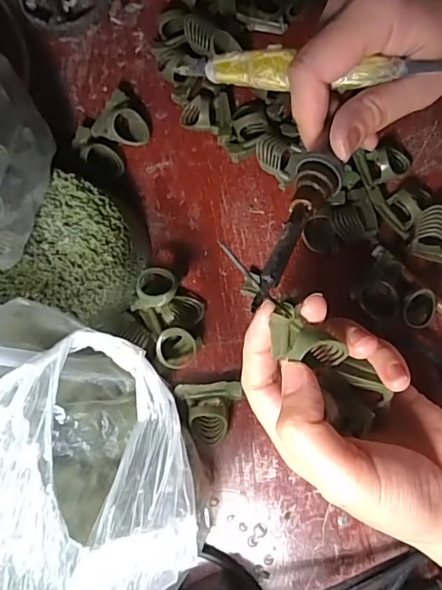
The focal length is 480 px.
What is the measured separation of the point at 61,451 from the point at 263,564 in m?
0.135

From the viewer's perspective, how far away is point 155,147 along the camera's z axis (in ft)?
1.166

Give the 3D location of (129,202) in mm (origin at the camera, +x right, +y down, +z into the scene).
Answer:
(-61, -64, 345)

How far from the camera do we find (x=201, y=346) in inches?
12.51

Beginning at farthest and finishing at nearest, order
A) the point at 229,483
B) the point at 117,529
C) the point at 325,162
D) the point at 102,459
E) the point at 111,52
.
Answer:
the point at 111,52
the point at 229,483
the point at 102,459
the point at 325,162
the point at 117,529

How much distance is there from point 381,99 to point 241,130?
5.07 inches

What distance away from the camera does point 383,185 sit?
31.7cm

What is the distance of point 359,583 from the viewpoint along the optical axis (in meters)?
0.249

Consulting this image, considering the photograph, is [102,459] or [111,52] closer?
[102,459]

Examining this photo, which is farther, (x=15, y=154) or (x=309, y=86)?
(x=15, y=154)

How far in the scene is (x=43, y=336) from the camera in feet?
0.954

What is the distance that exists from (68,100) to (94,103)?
0.068 feet

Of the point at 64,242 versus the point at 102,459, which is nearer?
the point at 102,459

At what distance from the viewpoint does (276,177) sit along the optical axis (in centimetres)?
32.9

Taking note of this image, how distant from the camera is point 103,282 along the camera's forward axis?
29.7 cm

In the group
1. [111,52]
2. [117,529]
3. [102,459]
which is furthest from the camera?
[111,52]

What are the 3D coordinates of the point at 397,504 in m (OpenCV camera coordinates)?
(0.074, 0.088, 0.192)

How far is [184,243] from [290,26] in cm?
18.6

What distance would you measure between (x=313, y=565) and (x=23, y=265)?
0.245 m

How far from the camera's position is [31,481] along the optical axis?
20.7cm

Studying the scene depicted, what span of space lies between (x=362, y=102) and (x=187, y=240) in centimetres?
15.5

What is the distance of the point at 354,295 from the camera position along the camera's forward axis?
30.4 centimetres

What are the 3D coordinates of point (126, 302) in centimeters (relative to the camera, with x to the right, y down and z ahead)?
(-5.7, 0.4, 31.5)
